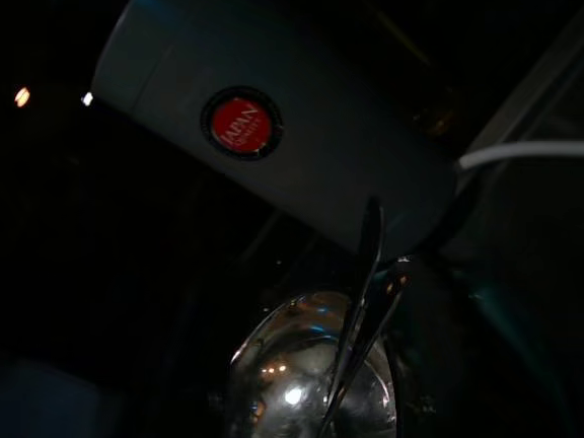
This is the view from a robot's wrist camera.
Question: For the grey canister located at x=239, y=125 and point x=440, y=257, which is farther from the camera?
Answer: Point x=440, y=257

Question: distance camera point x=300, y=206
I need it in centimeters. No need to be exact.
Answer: Around 27 cm

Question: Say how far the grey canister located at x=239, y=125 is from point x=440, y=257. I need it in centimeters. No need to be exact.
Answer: Around 18 cm

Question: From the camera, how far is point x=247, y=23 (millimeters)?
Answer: Around 221 mm

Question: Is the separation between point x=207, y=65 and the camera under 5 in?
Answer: No

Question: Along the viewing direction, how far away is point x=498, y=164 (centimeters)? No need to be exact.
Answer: Around 30 cm

